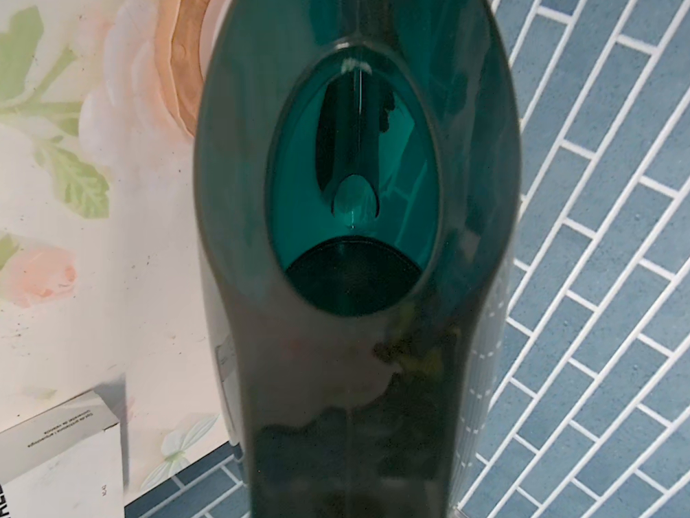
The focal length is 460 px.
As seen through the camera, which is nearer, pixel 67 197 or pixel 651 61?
pixel 67 197

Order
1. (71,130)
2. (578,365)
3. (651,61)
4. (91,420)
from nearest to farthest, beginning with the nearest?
(71,130), (91,420), (651,61), (578,365)

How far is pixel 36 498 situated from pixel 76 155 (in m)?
0.24

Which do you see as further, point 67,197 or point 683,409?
point 683,409

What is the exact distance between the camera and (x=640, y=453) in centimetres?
51.9

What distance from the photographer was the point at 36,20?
249 millimetres

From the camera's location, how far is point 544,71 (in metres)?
0.52

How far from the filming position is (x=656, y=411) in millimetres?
503

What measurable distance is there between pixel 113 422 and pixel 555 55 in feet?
1.75

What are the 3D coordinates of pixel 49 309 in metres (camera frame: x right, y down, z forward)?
(-0.210, 0.035, 0.320)

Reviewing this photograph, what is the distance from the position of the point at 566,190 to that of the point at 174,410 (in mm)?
480

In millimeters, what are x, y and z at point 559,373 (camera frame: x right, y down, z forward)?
(257, 130, 552)

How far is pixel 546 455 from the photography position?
1.908 ft

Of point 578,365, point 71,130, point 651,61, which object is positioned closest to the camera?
point 71,130

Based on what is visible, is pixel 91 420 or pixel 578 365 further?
pixel 578 365

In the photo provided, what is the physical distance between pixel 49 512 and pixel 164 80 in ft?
1.06

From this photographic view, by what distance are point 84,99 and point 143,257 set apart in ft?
0.40

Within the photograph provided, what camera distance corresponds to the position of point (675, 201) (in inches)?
18.33

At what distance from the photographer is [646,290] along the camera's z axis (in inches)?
19.28

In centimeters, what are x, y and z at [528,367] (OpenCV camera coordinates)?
(22.8, 12.9, 57.2)

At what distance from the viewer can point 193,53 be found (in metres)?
0.32

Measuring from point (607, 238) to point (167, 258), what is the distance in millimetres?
437

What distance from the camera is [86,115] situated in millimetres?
288
